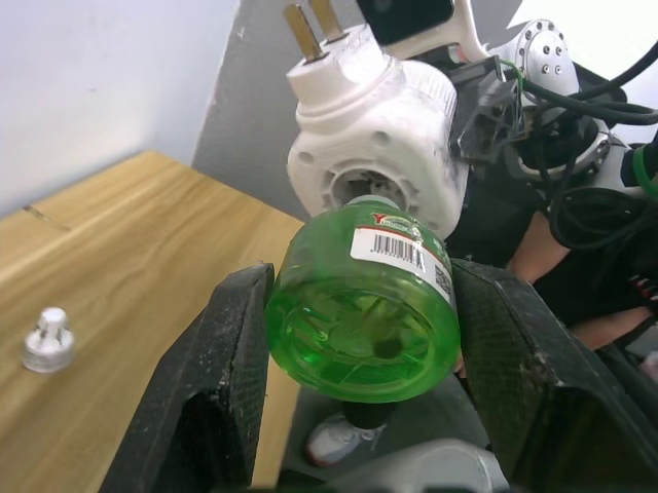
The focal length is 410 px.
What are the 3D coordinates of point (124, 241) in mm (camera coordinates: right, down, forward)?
(-192, -2, 385)

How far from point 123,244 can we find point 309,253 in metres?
0.348

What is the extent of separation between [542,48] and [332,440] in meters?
0.980

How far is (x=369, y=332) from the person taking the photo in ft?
0.286

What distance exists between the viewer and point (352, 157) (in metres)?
0.122

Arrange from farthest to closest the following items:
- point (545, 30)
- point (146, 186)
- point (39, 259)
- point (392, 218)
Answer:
point (146, 186) → point (39, 259) → point (545, 30) → point (392, 218)

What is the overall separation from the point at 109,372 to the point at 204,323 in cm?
24.7

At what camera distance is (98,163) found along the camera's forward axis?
478 mm

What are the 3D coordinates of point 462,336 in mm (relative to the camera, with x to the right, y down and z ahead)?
(30, 20, 89)

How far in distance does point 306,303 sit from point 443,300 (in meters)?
0.028

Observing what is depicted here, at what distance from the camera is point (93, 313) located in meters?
0.304

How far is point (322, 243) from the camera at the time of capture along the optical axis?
0.292ft

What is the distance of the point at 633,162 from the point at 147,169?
50.2 cm

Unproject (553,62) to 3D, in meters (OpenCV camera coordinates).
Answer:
(0.138, -0.111, 0.245)

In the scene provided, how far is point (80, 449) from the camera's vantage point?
0.744ft

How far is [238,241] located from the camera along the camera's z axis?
1.531 ft

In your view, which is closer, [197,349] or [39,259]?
[197,349]

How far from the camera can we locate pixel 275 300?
0.086 m

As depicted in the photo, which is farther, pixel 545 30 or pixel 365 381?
pixel 545 30

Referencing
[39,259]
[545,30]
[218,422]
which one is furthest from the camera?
[39,259]

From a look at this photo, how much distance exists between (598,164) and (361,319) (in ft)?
0.833

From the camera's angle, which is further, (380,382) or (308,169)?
(308,169)

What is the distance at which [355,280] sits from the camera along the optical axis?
0.079 m
